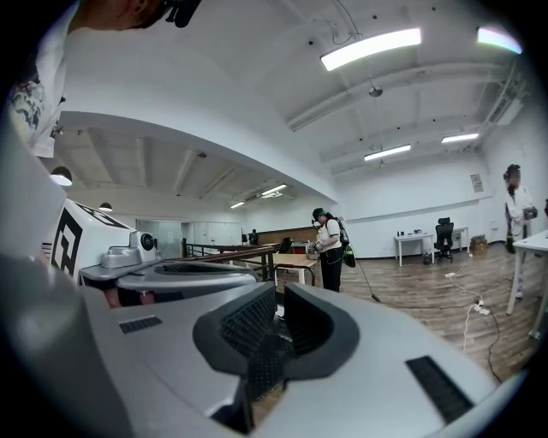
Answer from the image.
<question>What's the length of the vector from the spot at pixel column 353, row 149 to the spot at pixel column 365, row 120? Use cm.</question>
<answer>93.5 cm.</answer>
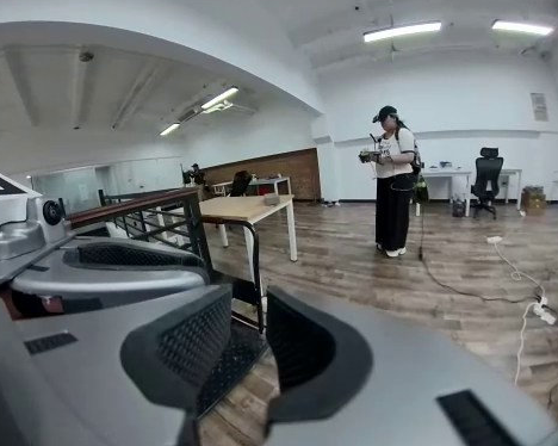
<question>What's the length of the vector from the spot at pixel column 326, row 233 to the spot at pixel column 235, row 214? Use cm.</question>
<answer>177.1 cm.</answer>
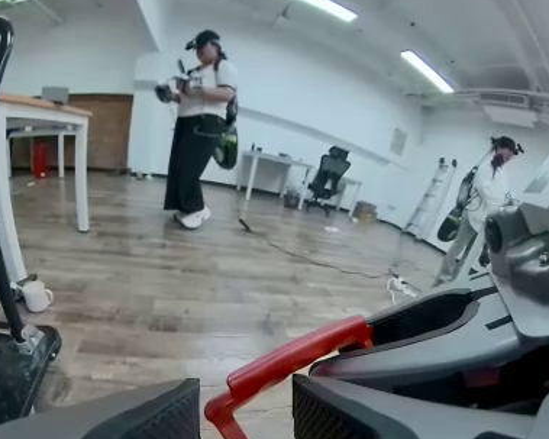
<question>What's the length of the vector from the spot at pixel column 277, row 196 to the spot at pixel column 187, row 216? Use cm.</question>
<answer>302.5 cm.</answer>
